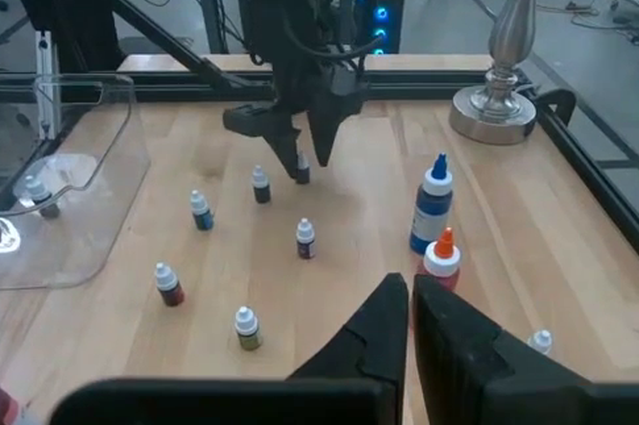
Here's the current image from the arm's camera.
(1) Which side of the small dark bottle @ (173, 294), left or right from the camera's view, can a gripper come in from sideways with no risk of bumping the tiny white-capped bottle @ (544, 337)?
Solution: left
(2) When the small dark bottle @ (173, 294) and the tiny white-capped bottle @ (544, 337) are slid together sideways, which edge of the small dark bottle @ (173, 294) makes contact, left or right?
Solution: right
